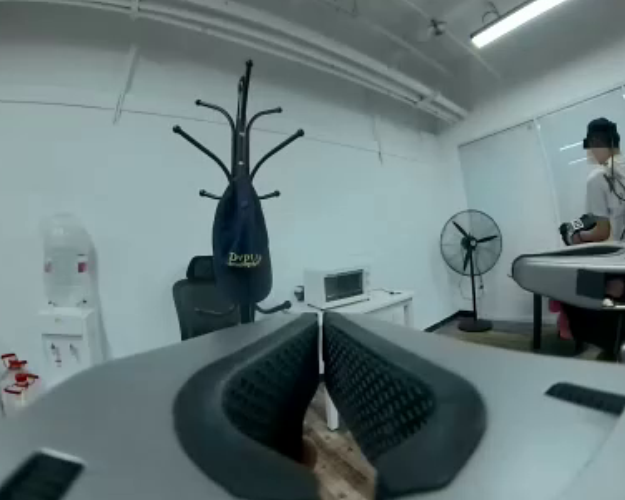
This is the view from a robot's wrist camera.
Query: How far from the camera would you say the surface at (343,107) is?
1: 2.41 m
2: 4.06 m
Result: 1
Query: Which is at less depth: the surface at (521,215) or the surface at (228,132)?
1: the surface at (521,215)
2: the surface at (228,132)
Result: 2
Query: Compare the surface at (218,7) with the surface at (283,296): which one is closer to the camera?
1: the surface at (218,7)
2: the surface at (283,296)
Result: 1
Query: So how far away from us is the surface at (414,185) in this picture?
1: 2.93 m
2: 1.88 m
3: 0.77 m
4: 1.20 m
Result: 1
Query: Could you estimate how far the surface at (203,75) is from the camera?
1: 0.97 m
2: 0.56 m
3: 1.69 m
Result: 3
